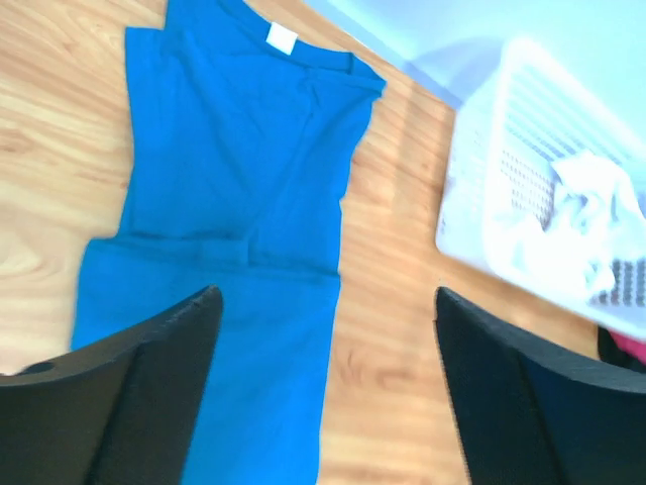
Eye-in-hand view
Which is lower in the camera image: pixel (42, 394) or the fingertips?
pixel (42, 394)
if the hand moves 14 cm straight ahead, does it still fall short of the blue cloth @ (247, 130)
yep
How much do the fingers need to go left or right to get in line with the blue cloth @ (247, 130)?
7.2 cm to the left
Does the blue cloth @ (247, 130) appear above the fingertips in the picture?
yep
